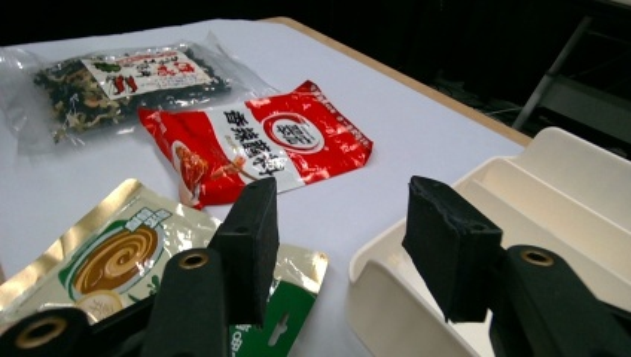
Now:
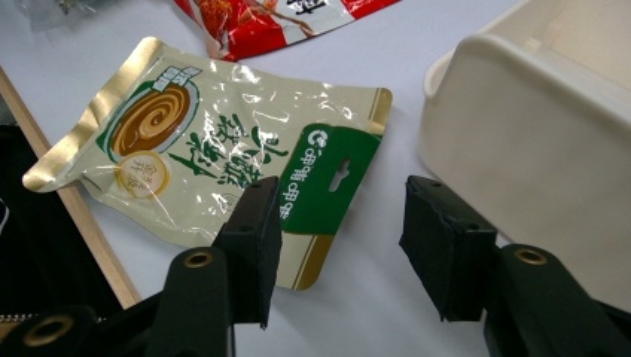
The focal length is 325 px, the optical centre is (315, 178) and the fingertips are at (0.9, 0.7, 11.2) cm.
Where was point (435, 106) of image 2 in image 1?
[356, 289]
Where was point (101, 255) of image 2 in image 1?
out of view
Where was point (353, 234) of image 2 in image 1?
out of view
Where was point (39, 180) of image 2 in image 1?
out of view
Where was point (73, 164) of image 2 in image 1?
[27, 297]
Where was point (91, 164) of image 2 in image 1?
[48, 300]
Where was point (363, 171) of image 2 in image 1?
[299, 327]
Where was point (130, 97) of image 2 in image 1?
[101, 233]
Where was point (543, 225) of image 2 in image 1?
out of view
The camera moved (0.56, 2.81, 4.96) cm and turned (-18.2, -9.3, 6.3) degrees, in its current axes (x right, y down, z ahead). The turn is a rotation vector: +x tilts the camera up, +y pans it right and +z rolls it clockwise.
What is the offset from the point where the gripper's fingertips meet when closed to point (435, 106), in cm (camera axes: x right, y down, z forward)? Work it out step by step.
Match in image 1: (356, 289)
Lens distortion: small
With the camera's turn undone = (356, 289) rotated by (18.2, 9.3, -6.3) degrees = (414, 176)
Parallax in y = 176 − 106 = 70 px
Pixels from centre = 176 − 178 = -2 px
Depth = (focal length × move down − pixels from centre × move ahead) ÷ parallax = (325 × 2.81 − (-2) × 4.96) ÷ 70 = (913.25 − (-9.92)) ÷ 70 = 923.17 ÷ 70 = 13.2 cm
Right of the camera = (x − centre x) × depth ÷ focal length = (435 − 315) × 13.2 ÷ 325 = 4.9 cm
Down from the camera = (y − centre y) × depth ÷ focal length = (106 − 178) × 13.2 ÷ 325 = -2.9 cm
Offset = (right, down, depth) − fingertips = (4.9, -2.9, 13.2) − (0.9, 0.7, 11.2) = (4.0, -3.6, 2.0) cm
Between the fingers? no
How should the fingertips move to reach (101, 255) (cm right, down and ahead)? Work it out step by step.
Match in image 1: out of view, so can't triangulate
Depth by eye ≈ 17.6 cm
Right of the camera = (x − centre x) × depth ÷ focal length = (101 − 315) × 17.6 ÷ 325 = -11.6 cm
Down from the camera = (y − centre y) × depth ÷ focal length = (255 − 178) × 17.6 ÷ 325 = 4.2 cm
Offset = (right, down, depth) − fingertips = (-11.6, 4.2, 17.6) − (0.9, 0.7, 11.2) = (-12.5, 3.5, 6.4) cm
Between the fingers? no
